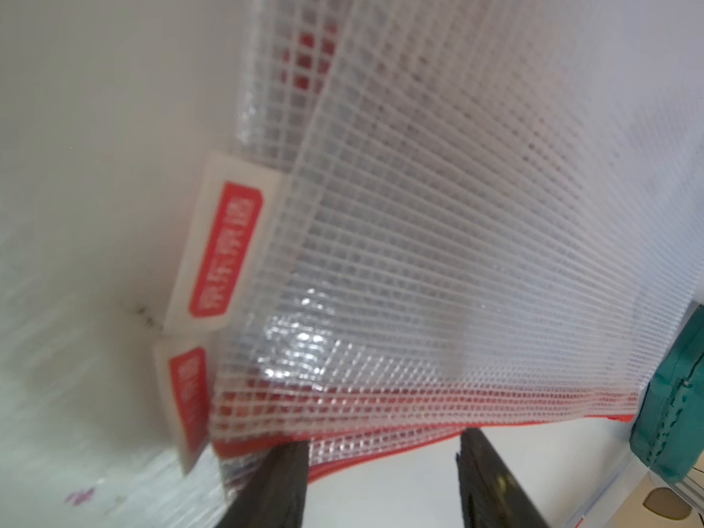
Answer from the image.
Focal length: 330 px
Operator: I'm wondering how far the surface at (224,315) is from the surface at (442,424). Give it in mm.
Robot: 93mm
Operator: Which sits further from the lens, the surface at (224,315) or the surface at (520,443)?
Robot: the surface at (520,443)
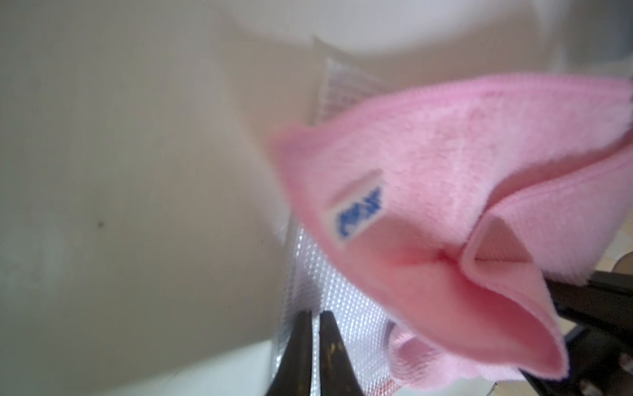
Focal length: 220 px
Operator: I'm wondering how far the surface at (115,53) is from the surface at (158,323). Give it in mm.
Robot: 62mm
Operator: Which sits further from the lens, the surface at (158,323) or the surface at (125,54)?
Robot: the surface at (158,323)
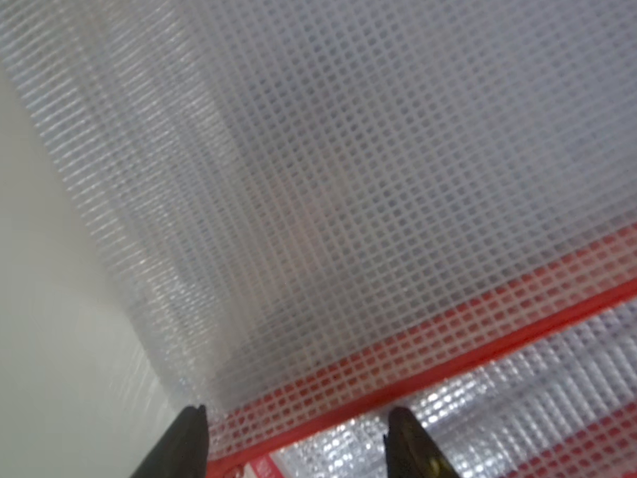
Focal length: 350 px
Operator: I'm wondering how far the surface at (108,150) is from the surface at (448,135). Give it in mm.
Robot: 100mm
